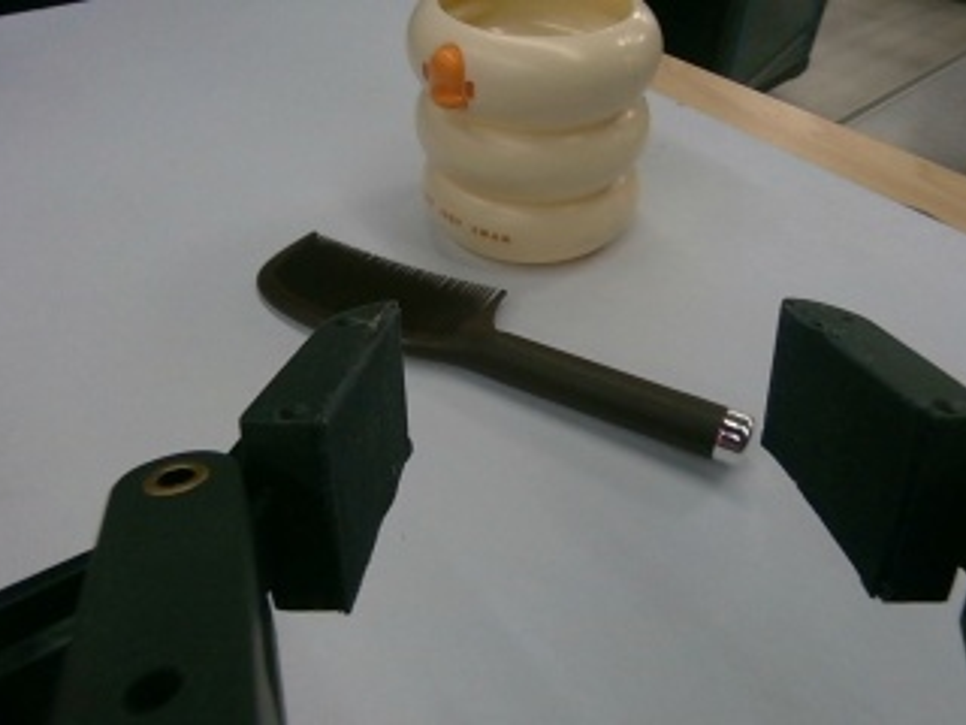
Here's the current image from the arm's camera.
real length of the handle at (620, 400) in millimeters?
Around 110 mm, longest side.
Verify: width of the handle at (620, 400) > 30 mm? Return a boolean.
False
What is the depth value of the handle at (620, 400) in millimeters?
231 mm.
What's the distance from my viewpoint to the comb at (324, 279) in millimeters?
I'd estimate 282 mm.
